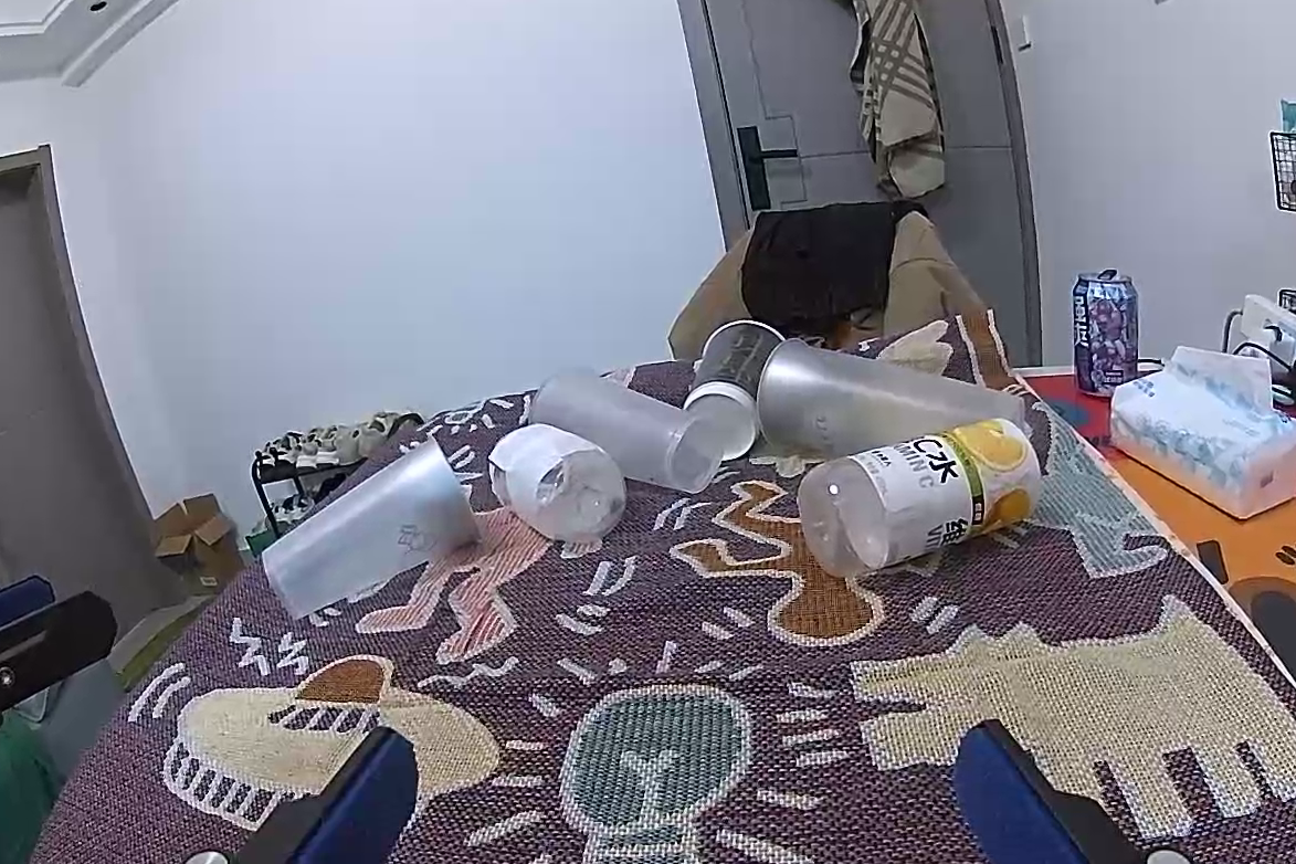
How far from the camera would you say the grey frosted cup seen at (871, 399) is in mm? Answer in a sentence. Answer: The depth is 464 millimeters.
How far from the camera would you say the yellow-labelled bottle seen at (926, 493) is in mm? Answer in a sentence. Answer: The depth is 335 millimeters.
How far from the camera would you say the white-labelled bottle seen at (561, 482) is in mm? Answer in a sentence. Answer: The depth is 437 millimeters.
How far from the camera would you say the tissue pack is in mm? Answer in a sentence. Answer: The depth is 341 millimeters.
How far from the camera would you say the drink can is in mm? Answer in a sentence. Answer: The depth is 511 millimeters.
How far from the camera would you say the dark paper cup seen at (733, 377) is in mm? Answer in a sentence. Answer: The depth is 539 millimeters.
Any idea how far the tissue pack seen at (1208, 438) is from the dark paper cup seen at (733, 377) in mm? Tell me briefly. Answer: Somewhere around 366 millimeters.
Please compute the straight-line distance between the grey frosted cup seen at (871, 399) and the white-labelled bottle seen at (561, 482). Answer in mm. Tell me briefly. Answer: Roughly 223 millimeters in a straight line.
